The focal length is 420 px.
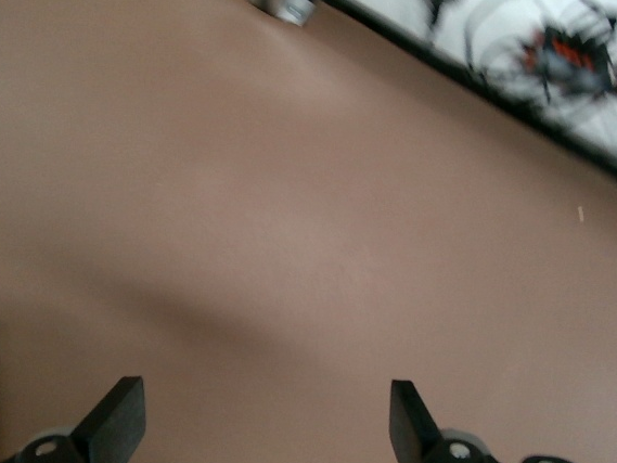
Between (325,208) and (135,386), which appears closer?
(135,386)

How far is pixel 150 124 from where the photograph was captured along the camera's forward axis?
1.476ft

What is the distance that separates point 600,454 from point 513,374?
14.0cm

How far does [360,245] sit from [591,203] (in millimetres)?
291

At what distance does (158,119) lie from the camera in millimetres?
452

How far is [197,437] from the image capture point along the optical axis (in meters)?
0.43

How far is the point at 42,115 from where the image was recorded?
436 millimetres

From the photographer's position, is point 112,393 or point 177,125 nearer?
point 112,393

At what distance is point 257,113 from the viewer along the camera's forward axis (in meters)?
0.47

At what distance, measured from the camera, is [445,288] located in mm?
477

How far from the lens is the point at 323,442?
1.462 feet

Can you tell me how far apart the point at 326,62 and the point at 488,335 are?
1.190ft

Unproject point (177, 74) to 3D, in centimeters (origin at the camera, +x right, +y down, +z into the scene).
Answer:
(-14.4, -17.3, 45.9)

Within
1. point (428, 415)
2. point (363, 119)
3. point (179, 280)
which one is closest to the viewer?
point (428, 415)

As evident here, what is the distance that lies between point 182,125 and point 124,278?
0.575 ft

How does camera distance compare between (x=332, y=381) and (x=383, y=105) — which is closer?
(x=332, y=381)

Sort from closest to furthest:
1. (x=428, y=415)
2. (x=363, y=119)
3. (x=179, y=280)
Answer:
(x=428, y=415) → (x=179, y=280) → (x=363, y=119)

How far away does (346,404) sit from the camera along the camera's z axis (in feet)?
1.48

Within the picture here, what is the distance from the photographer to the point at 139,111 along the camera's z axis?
0.45 metres

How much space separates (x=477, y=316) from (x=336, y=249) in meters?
0.18

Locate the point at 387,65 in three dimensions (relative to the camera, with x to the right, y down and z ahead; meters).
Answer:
(0.092, -0.193, 0.491)

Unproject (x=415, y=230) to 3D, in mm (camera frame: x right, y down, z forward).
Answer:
(121, -1, 478)

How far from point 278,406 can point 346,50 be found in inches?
15.93
